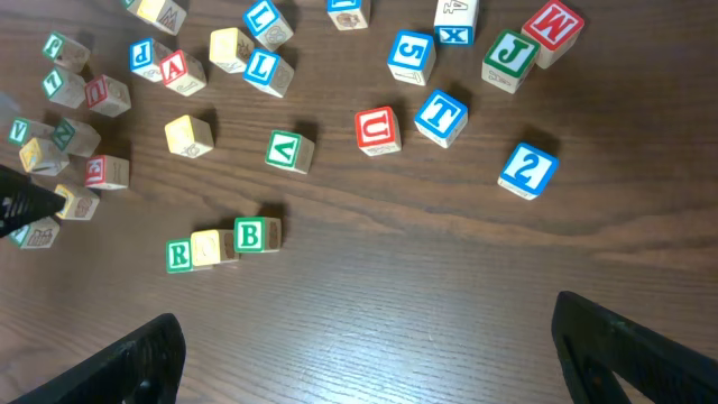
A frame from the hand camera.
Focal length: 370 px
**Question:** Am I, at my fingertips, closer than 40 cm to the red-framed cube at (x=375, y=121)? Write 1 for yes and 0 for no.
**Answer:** 1

